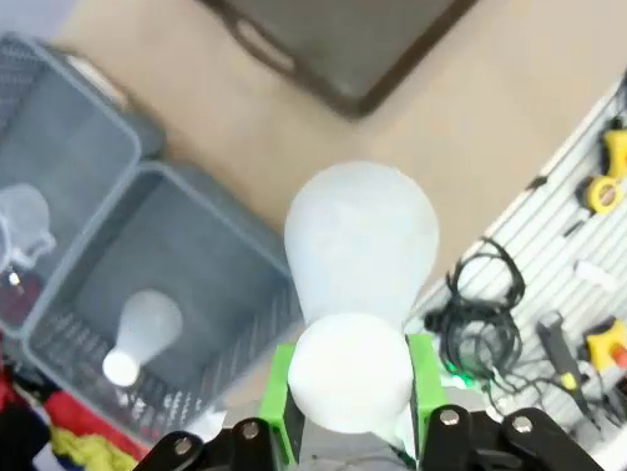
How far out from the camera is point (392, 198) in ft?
0.703

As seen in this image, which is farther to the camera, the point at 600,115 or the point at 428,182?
the point at 600,115

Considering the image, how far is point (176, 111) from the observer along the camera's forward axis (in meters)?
0.514

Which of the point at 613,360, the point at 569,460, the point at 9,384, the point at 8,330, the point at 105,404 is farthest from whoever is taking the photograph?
the point at 9,384

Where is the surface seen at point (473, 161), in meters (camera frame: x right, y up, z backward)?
(0.198, 0.092, -0.534)

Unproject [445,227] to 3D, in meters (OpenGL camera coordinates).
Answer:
(0.168, 0.011, -0.559)

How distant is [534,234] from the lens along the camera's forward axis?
707 mm

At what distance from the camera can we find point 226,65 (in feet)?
1.638

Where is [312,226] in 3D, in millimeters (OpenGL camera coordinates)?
(-1, 4, -198)

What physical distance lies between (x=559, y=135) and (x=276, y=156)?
367 millimetres

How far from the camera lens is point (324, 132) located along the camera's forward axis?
1.719 feet

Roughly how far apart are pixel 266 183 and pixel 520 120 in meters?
0.329

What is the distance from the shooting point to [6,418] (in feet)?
4.088

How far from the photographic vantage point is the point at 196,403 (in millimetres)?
522

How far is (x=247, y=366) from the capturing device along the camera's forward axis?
463 millimetres

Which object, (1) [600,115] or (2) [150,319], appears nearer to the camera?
(2) [150,319]

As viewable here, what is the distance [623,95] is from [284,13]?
23.62 inches

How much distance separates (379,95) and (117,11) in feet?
1.103

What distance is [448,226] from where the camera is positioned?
22.00 inches

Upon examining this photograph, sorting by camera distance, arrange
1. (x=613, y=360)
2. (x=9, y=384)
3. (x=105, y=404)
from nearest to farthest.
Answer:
1. (x=105, y=404)
2. (x=613, y=360)
3. (x=9, y=384)

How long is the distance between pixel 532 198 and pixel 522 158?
187 millimetres

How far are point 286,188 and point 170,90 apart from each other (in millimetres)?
186

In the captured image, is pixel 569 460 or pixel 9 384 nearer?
pixel 569 460
